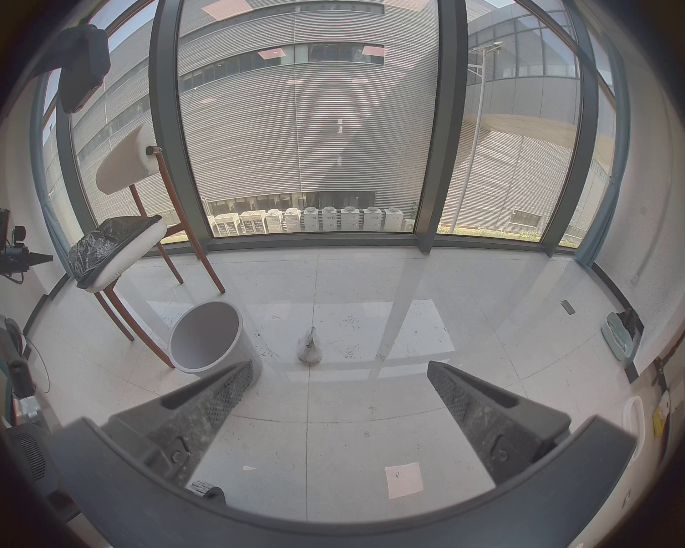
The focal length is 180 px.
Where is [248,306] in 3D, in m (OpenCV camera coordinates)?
(-0.426, 0.141, 0.778)

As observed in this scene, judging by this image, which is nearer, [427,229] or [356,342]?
[356,342]

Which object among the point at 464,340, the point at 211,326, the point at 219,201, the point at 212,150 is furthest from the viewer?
the point at 219,201

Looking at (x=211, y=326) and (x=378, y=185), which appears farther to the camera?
(x=378, y=185)

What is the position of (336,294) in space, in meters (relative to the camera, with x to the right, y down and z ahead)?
(-0.029, 0.089, 0.848)

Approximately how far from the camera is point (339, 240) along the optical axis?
1134mm

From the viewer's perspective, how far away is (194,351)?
444mm

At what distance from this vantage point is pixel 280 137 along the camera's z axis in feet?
2.624

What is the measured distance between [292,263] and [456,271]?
0.950 m

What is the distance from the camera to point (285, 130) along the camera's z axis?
776 millimetres

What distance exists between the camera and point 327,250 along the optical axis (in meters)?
1.120

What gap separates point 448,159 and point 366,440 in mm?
1173

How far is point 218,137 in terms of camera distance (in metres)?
0.744

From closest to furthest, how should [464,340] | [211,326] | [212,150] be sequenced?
[211,326] < [464,340] < [212,150]

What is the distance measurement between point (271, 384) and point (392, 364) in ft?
1.361

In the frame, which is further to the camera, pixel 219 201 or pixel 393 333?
pixel 219 201

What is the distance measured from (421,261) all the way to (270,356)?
0.922 metres

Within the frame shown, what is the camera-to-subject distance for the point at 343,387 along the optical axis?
1.759 ft

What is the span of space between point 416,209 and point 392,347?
86.7 cm

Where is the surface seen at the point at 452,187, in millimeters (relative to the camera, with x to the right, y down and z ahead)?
(687, -549, 980)

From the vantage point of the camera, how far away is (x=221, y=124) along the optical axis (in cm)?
70.4

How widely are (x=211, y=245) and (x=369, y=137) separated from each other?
117.6cm

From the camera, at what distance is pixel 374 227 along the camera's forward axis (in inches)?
46.11
